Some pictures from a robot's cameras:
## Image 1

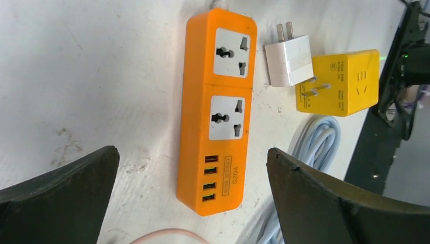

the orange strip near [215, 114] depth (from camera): 8 inches
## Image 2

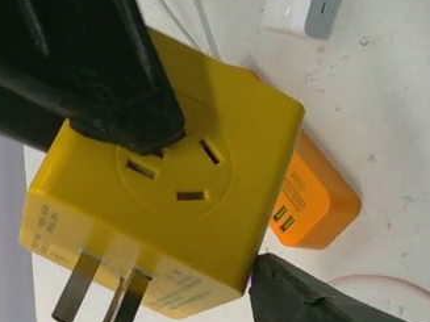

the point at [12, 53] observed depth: 5 inches
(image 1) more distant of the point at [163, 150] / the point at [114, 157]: The point at [163, 150]
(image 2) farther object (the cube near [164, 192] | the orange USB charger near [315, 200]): The orange USB charger
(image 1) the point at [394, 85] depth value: 16 inches
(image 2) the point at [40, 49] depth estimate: 5 inches
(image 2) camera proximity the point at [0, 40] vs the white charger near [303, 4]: The point at [0, 40]
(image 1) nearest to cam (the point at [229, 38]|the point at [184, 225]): The point at [229, 38]
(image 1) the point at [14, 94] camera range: 6 inches
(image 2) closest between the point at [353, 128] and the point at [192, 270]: The point at [192, 270]
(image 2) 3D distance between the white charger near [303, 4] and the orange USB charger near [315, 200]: 5 inches
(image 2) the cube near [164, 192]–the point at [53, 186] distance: 1 inch
